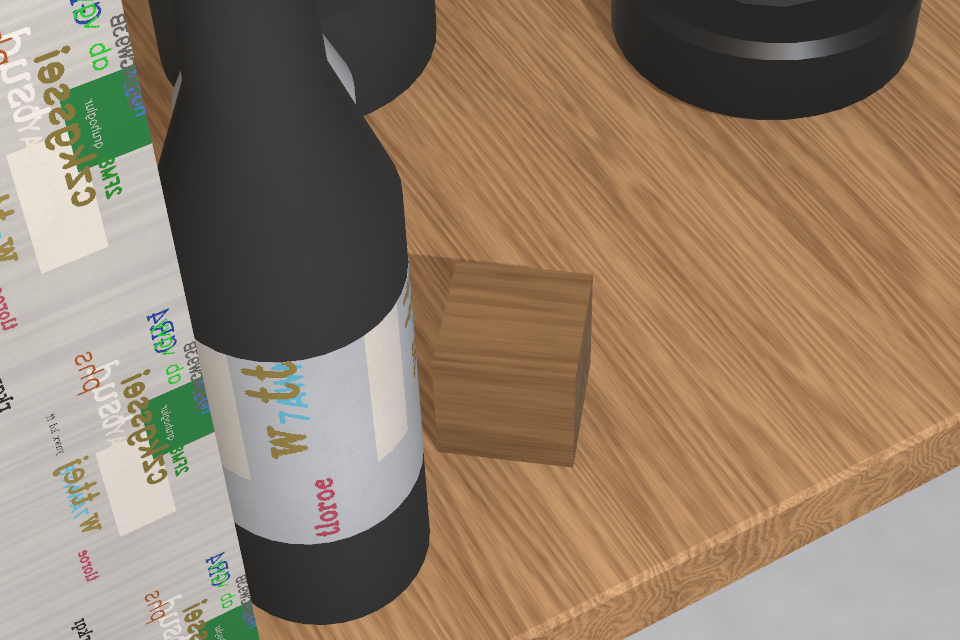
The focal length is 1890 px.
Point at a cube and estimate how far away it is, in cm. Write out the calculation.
Location: (513, 363)
Edges: (500, 458), (522, 267)
Span in pixels = sqrt((522 - 500)**2 + (458 - 267)**2) = 192 px
True span ~ 5.7 cm
Depth = focal length * true span / span in pixels = 1890 * 5.7 / 192 = 56.1 cm
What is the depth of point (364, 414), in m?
0.465
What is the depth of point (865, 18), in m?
0.637
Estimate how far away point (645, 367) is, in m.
0.585
